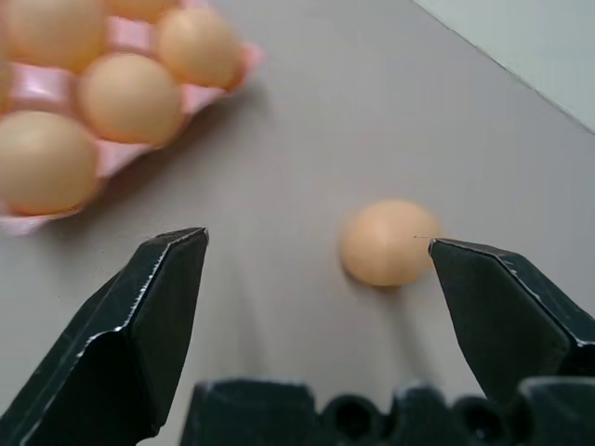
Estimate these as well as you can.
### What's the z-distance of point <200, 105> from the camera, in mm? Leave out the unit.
170

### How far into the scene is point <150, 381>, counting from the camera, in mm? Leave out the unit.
62

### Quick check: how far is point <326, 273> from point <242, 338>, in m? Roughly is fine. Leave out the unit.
0.04

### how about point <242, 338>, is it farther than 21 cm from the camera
No

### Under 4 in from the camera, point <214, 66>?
No

